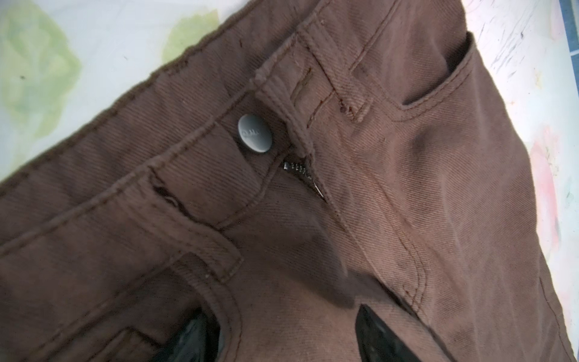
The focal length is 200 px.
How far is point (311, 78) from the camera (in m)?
0.100
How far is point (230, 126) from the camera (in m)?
0.087
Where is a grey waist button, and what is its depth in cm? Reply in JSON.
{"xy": [254, 133], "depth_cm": 8.8}
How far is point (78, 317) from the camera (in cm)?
6.9
